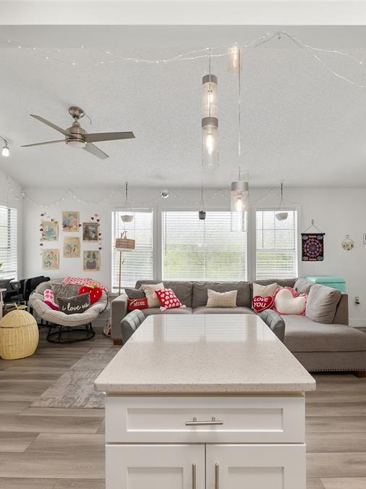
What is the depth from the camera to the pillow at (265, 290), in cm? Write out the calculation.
Opposite edges: (252, 287), (278, 287)
True size across the line of sight: about 37.8 cm
Size in the image = 278 - 252 = 26 px
Focal length: about 290 px
Distance from the camera = focal length * true size / size in the image = 290 * 37.8 / 26 = 421.6 cm
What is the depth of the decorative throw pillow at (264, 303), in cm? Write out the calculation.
Opposite edges: (251, 303), (274, 303)
True size across the line of sight: about 31.6 cm
Size in the image = 274 - 251 = 23 px
Distance from the camera = focal length * true size / size in the image = 290 * 31.6 / 23 = 398.4 cm
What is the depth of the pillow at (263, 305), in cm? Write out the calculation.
Opposite edges: (251, 304), (273, 304)
True size across the line of sight: about 31.4 cm
Size in the image = 273 - 251 = 22 px
Distance from the camera = focal length * true size / size in the image = 290 * 31.4 / 22 = 413.9 cm
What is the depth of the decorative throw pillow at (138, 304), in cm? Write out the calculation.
Opposite edges: (127, 305), (148, 303)
True size across the line of sight: about 29.5 cm
Size in the image = sqrt((148 - 127)^2 + (305 - 303)^2) = 21 px
Distance from the camera = focal length * true size / size in the image = 290 * 29.5 / 21 = 407.4 cm
